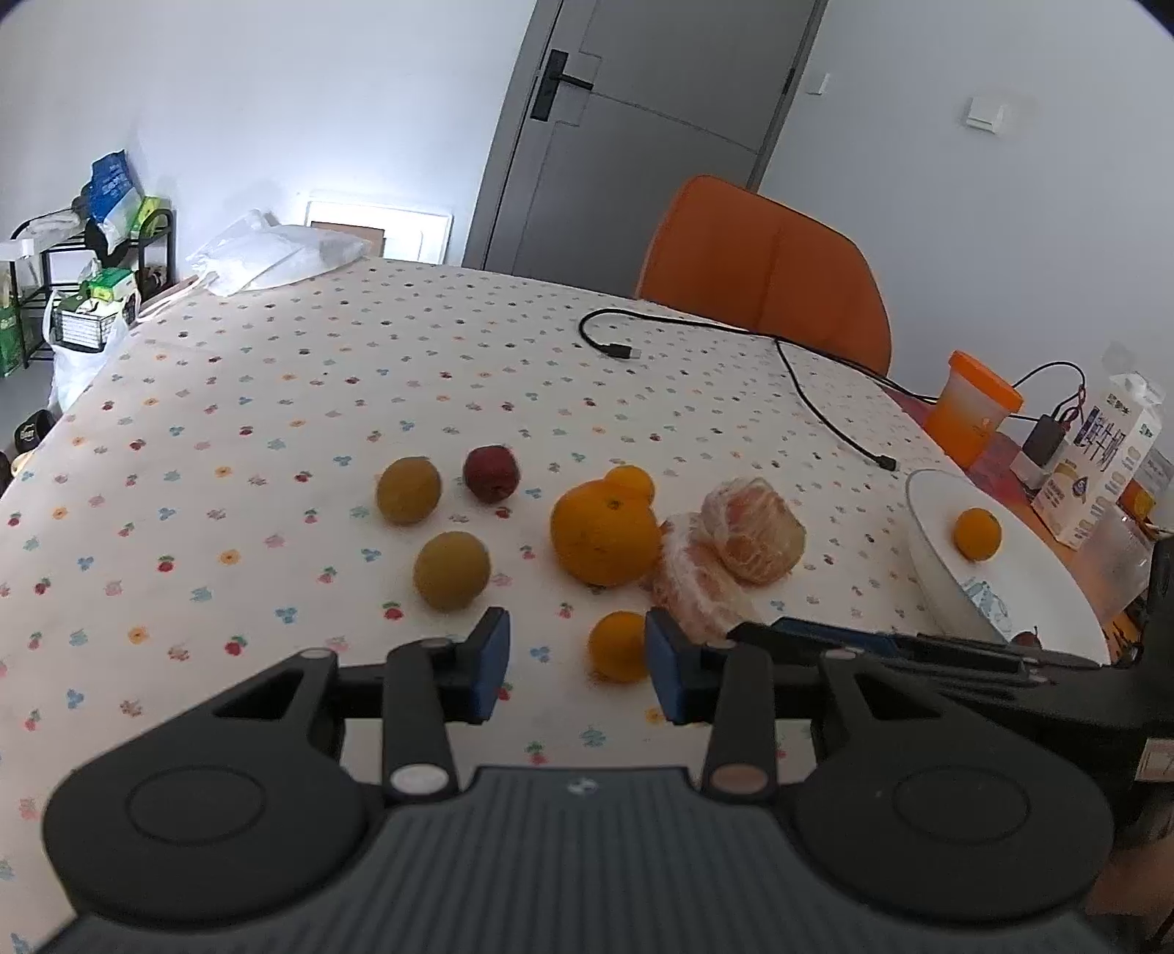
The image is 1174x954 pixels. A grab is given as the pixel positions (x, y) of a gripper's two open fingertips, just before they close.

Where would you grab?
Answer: [[462, 448], [495, 534]]

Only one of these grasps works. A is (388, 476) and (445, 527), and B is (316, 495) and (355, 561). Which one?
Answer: A

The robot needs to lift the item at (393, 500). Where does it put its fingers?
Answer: [[373, 473], [412, 545]]

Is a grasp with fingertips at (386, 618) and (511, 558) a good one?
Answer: Yes

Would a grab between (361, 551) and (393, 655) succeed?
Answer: No

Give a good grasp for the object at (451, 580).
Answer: [[387, 567], [513, 602]]

